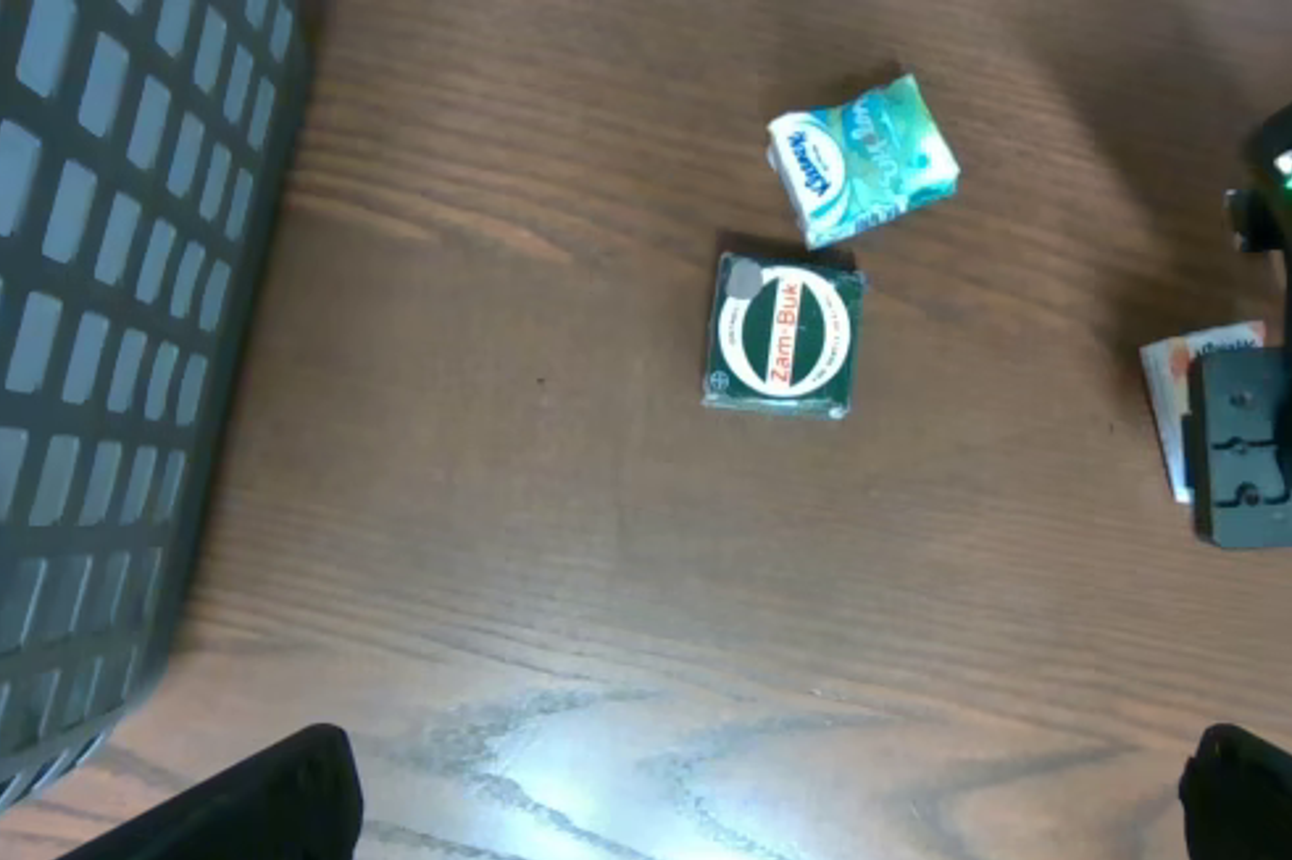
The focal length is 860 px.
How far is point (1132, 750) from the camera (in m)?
0.39
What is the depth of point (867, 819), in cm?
37.4
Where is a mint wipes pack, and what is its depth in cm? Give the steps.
Pixel: (859, 156)
Endpoints: (787, 189), (937, 126)
Size in pixels = √((937 − 787)² + (189 − 126)²) = 163 px
Actual size ≈ 7.0 cm
Distance from the camera = focal length × actual size ÷ size in pixels = 860 × 7.0 ÷ 163 = 36.9 cm
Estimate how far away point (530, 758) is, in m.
0.36
